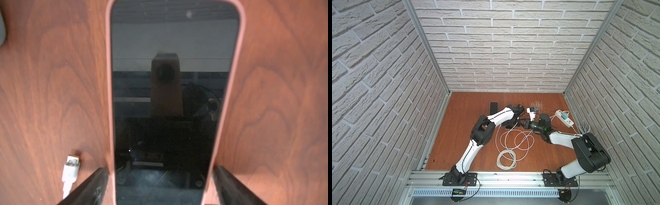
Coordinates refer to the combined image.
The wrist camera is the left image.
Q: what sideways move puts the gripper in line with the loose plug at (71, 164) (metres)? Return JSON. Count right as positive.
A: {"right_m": -0.077}
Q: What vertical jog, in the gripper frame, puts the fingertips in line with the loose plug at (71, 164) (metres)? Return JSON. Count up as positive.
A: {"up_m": 0.001}
